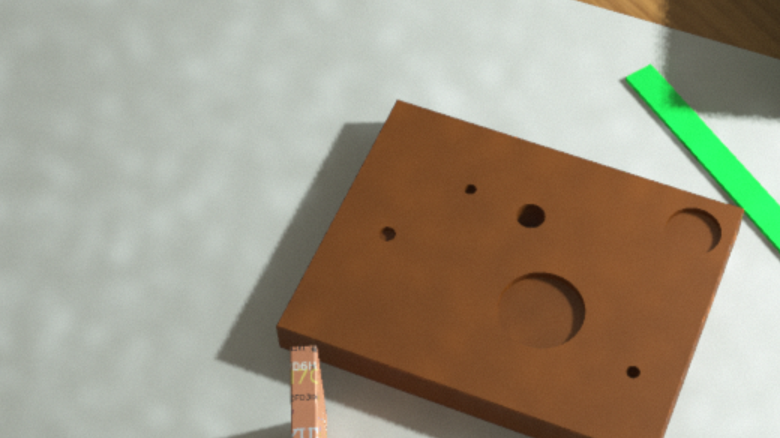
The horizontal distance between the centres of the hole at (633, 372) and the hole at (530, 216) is 8.7cm.
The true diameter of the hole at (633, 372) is 0.6cm.
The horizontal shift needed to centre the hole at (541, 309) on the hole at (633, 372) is 4.7cm.
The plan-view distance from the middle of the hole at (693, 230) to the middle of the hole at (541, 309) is 7.8cm.
